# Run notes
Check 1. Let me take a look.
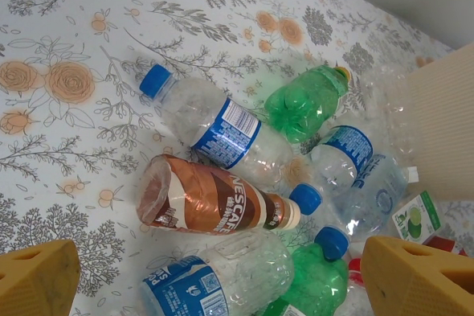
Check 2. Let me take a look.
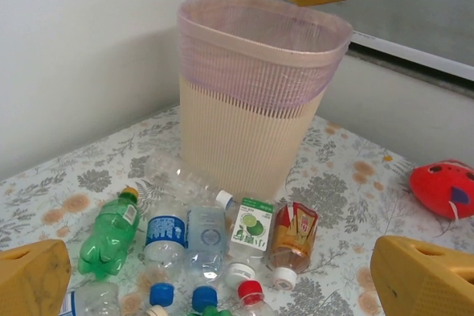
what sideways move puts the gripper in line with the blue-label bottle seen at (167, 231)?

Left: 6.9 centimeters

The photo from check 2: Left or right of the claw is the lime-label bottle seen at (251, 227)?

Right

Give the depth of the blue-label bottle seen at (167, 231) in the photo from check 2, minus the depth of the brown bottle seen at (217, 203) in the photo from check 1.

19.0 centimeters

